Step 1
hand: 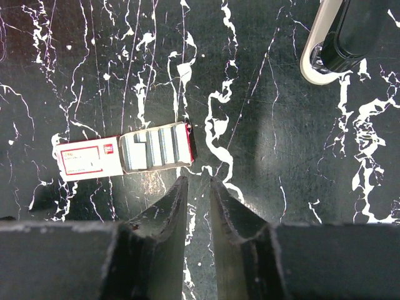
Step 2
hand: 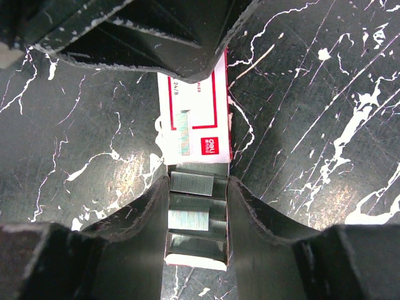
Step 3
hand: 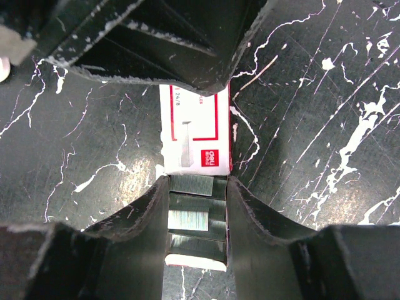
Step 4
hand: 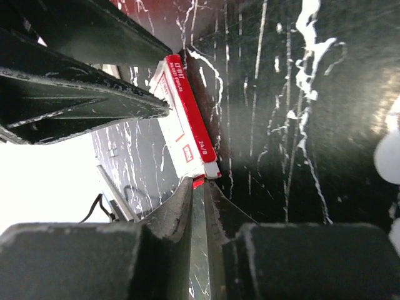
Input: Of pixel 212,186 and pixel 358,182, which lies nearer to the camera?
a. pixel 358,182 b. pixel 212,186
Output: a
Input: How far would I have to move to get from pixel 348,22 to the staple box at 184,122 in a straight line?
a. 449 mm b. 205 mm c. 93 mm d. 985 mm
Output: c
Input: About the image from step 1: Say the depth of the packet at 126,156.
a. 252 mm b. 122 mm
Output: a
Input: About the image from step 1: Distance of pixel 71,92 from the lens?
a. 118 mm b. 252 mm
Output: b
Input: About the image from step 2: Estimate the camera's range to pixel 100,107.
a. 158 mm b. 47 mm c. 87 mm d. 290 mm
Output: a
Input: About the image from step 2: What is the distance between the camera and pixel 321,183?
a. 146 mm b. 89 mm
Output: a
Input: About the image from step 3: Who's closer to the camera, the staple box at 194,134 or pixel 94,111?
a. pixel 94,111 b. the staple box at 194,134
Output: b
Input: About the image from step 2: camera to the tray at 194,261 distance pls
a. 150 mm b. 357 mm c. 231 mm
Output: a
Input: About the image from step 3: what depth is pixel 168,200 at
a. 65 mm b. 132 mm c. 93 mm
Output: b
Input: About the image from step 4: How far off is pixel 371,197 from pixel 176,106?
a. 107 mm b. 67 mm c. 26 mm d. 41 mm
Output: a
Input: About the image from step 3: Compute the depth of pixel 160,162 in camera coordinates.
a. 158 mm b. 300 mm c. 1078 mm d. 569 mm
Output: a
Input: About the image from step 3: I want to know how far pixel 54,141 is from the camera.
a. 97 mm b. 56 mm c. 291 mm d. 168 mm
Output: d
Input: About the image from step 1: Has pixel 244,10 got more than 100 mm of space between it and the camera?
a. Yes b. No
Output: a
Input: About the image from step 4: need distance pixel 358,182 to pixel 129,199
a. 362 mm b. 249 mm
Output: a
